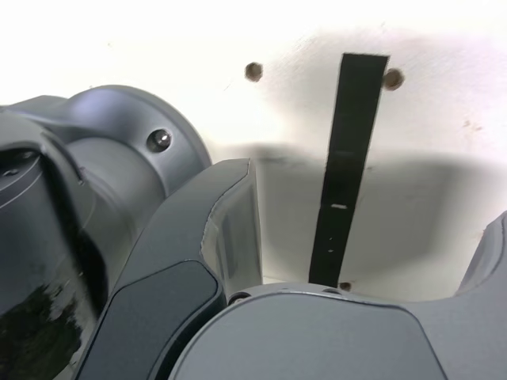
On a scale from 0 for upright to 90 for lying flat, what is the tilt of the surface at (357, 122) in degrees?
90
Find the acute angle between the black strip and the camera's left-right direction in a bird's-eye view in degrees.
89
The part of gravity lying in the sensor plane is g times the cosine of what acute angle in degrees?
56
